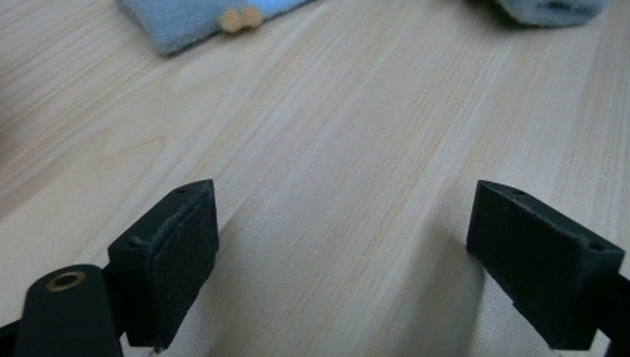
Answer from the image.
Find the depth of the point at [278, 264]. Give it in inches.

3.9 in

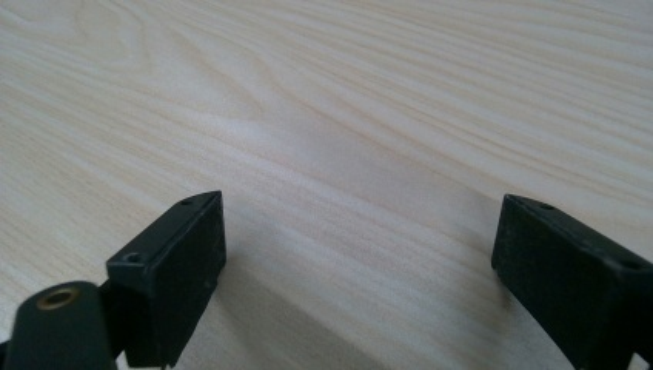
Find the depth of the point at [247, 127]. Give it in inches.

5.0 in

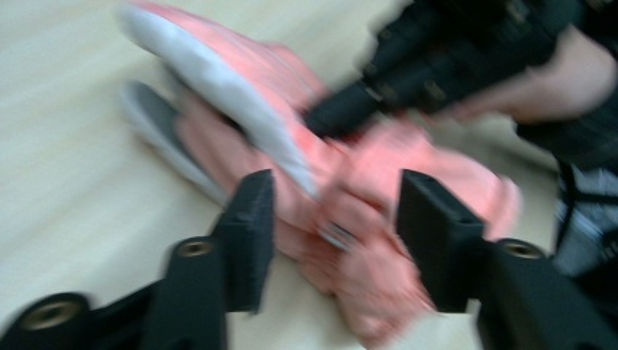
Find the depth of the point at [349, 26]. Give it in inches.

12.6 in

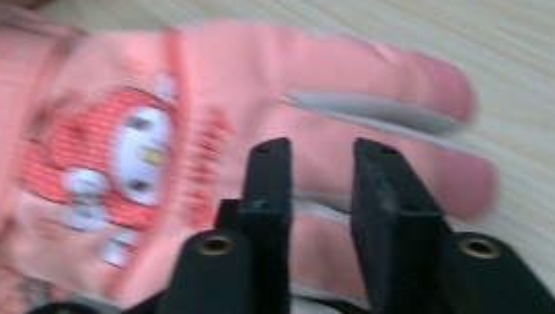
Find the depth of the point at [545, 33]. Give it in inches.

9.9 in

